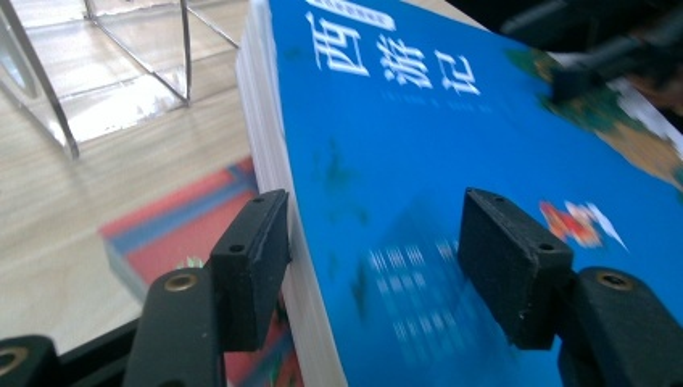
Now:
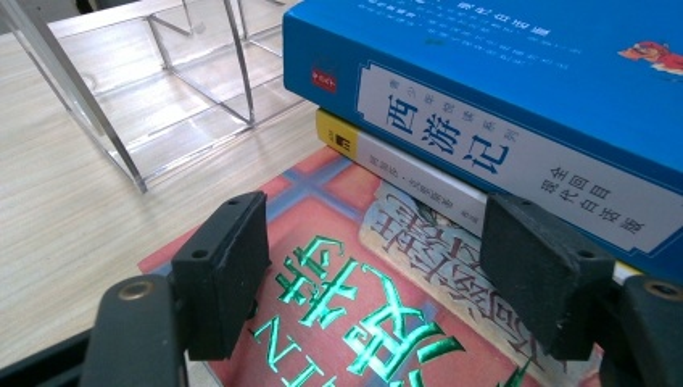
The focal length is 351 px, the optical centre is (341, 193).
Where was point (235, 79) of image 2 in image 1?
[170, 48]
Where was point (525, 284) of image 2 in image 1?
on the gripper
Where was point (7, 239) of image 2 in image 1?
out of view
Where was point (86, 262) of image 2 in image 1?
[6, 221]
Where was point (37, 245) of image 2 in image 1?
out of view
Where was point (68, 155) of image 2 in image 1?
out of view
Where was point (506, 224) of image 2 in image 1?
on the gripper
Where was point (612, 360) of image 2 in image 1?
on the gripper
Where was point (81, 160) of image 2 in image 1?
out of view
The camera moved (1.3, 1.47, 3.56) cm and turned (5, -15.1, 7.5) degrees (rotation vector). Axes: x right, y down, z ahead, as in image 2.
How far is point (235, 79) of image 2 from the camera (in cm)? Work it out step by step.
Match in image 1: (170, 48)
Lens distortion: small
With the camera's turn undone = (170, 48) rotated by (-5, 15.1, -7.5) degrees = (263, 109)
Disparity in y = 109 - 79 = 30 px
Pixels from centre = 109 - 193 = -84 px
Depth = (focal length * move down - pixels from centre * move ahead) / disparity = (351 * 1.47 - (-84) * 3.56) / 30 = (515.97 - (-299.04)) / 30 = 815.01 / 30 = 27.2 cm
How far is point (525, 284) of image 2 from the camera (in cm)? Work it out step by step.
Match in image 1: it moves with the camera, so can't triangulate
Depth ~ 7.4 cm
